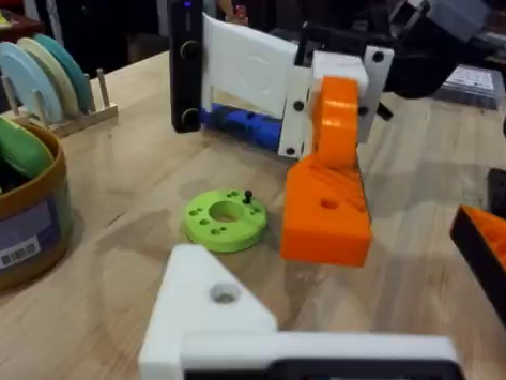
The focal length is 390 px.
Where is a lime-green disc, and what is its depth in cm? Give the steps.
Location: (225, 223)
Opposite edges: (183, 221), (266, 221)
Apparent size = 266 - 183 = 83 px
Physical size ≈ 8.6 cm
Depth = focal length * physical size / apparent size = 390 * 8.6 / 83 = 40.4 cm
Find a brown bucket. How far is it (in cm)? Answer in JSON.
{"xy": [3, 236], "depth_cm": 29.9}
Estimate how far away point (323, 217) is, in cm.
17.2
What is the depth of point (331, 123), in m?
0.20
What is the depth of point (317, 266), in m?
0.39
